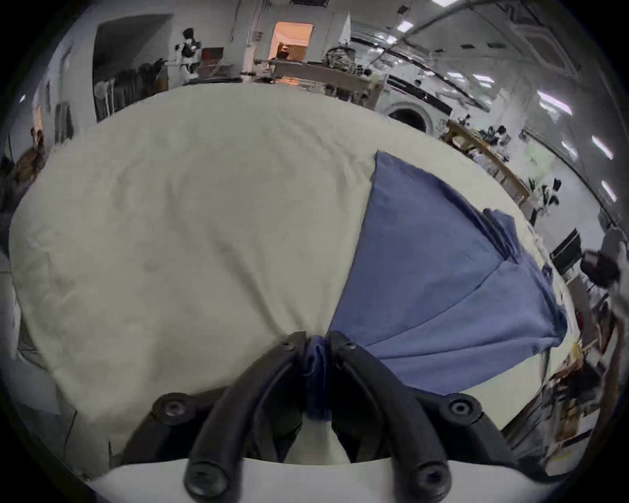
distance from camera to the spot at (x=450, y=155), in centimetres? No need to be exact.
60 centimetres
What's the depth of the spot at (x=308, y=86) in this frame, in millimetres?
1372 millimetres
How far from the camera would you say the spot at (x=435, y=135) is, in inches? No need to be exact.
45 inches
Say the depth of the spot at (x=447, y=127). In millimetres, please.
1080 millimetres
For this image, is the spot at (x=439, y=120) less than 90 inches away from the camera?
yes
